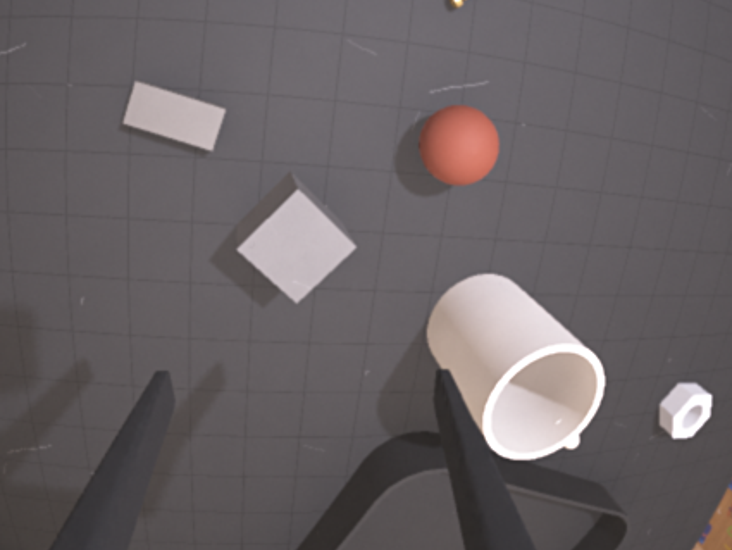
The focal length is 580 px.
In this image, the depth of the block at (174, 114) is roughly 0.251 m.
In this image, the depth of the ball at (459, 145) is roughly 0.258 m.
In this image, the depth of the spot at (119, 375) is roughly 0.306 m.
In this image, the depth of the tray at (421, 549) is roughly 0.408 m.
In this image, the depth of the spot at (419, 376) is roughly 0.348 m.
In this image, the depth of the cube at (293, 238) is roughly 0.257 m.
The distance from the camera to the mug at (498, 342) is 0.269 m.
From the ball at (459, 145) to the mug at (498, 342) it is 0.094 m.
